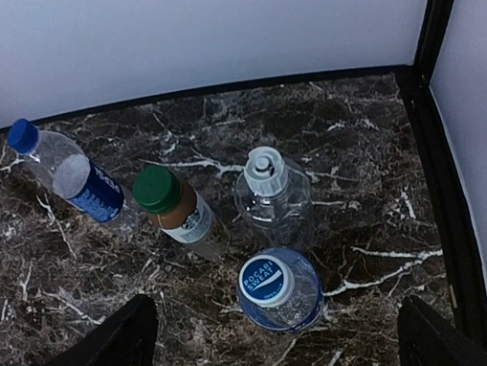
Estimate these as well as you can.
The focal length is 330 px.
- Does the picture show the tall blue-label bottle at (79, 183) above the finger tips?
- Yep.
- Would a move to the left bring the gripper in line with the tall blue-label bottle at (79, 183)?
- yep
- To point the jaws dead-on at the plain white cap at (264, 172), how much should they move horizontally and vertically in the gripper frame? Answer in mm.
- The in-plane displacement from the gripper axis to the plain white cap at (264, 172) amounts to 10 mm left and 33 mm down.
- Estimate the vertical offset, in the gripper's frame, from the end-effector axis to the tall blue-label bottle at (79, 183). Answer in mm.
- The gripper should go 76 mm down.
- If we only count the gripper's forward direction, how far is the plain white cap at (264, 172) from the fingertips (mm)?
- About 150 mm.
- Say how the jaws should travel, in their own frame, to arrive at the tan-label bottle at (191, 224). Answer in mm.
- Measured from the fingertips in the gripper frame, the tan-label bottle at (191, 224) lies 82 mm left, 107 mm down and 179 mm forward.
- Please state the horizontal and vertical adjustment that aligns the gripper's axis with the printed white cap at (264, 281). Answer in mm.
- Move the gripper 7 mm left and 59 mm down.
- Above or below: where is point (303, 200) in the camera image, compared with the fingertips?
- Point (303, 200) appears above the fingertips in the camera image.
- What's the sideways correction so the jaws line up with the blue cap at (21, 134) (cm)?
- Best guess: 23.5 cm left.
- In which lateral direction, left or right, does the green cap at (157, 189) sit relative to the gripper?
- Left.
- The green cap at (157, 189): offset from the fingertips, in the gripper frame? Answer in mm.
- Measured from the fingertips in the end effector's frame, the green cap at (157, 189) lies 101 mm left, 56 mm down and 161 mm forward.
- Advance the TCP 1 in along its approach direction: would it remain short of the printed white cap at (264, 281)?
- yep
